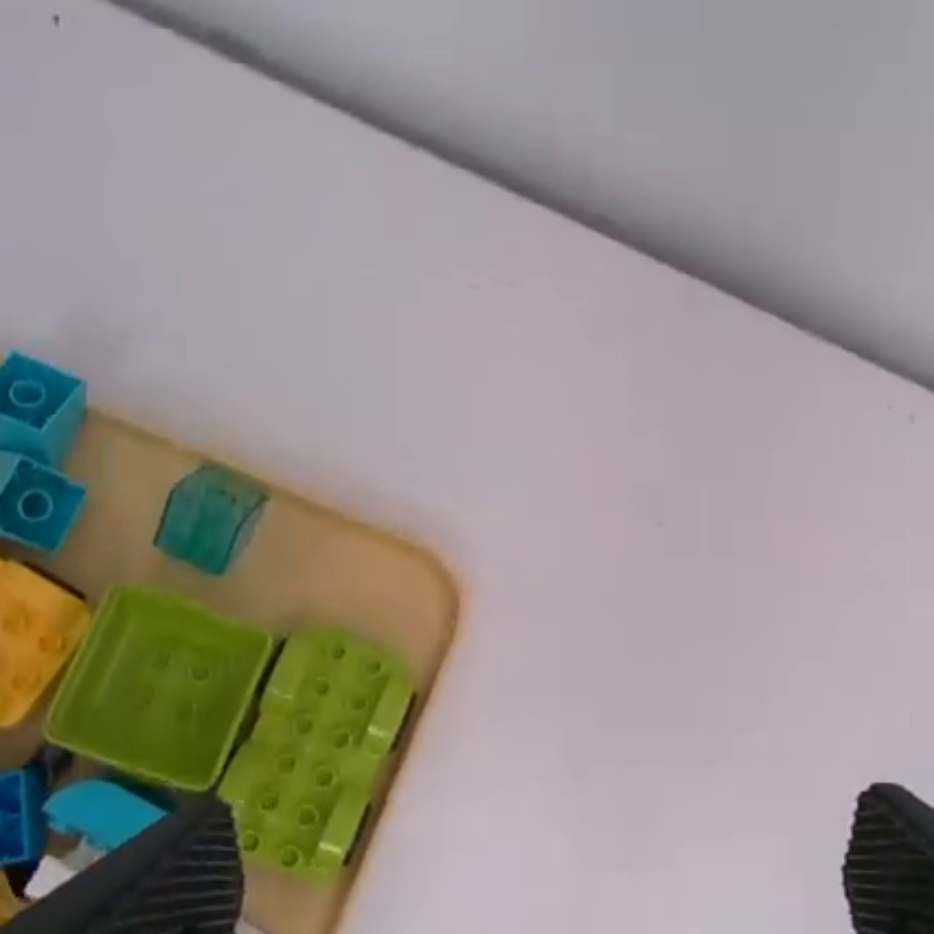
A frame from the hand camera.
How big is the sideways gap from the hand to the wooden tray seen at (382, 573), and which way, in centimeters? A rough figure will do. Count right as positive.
-7
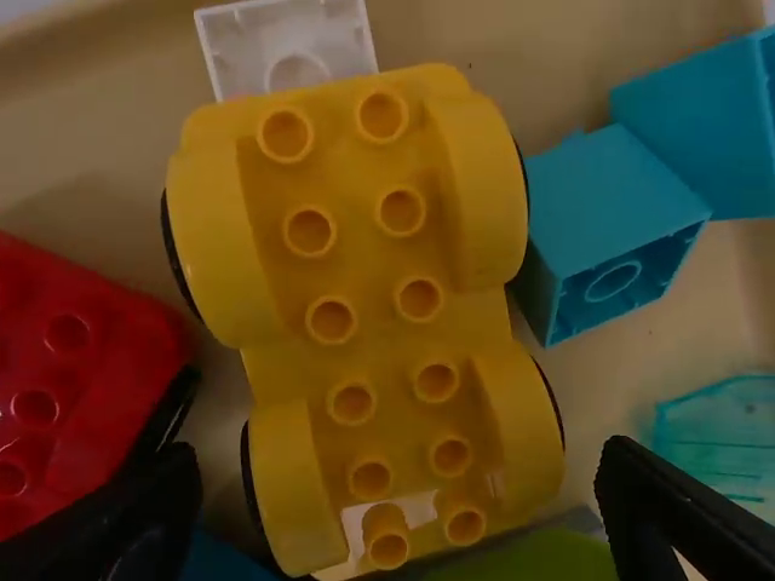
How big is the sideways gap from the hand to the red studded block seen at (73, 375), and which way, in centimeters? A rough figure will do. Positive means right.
-6
